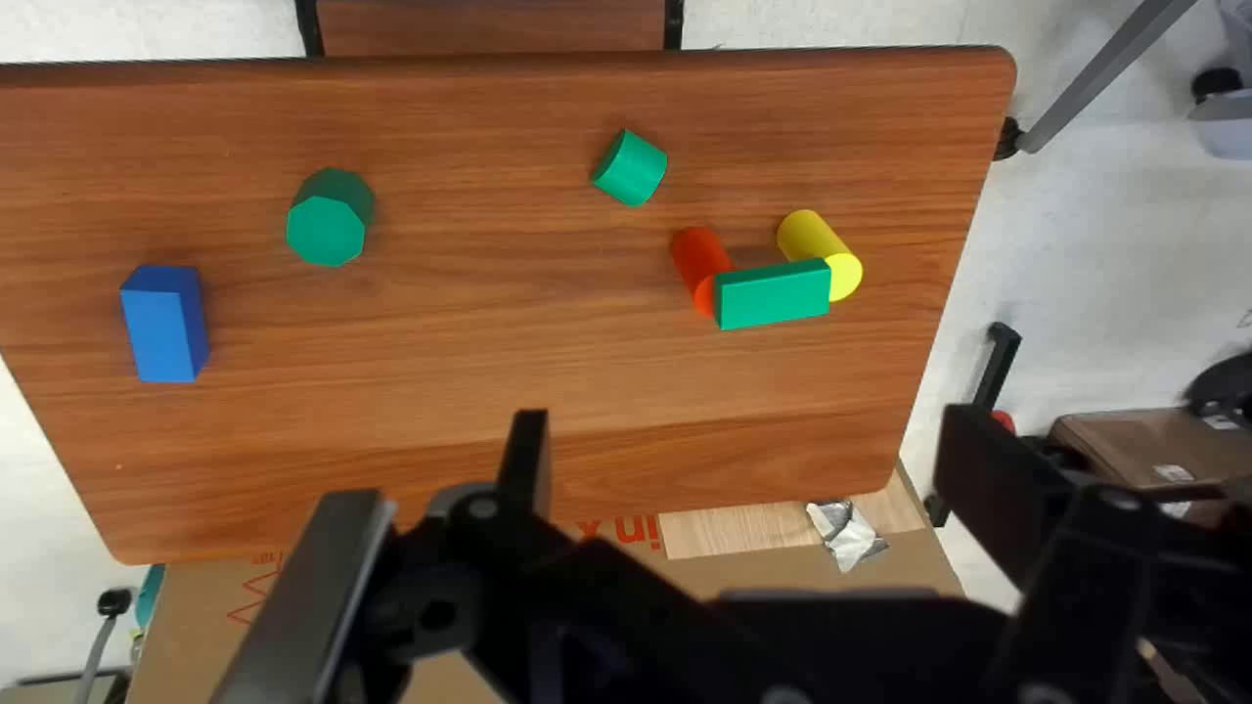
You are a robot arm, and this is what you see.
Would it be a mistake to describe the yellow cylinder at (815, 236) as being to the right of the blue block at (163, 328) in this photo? No.
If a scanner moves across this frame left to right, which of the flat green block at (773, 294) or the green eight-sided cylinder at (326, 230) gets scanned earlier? The green eight-sided cylinder.
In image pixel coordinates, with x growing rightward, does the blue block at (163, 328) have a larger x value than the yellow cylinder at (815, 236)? No.
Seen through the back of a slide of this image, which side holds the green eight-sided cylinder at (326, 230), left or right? Right.
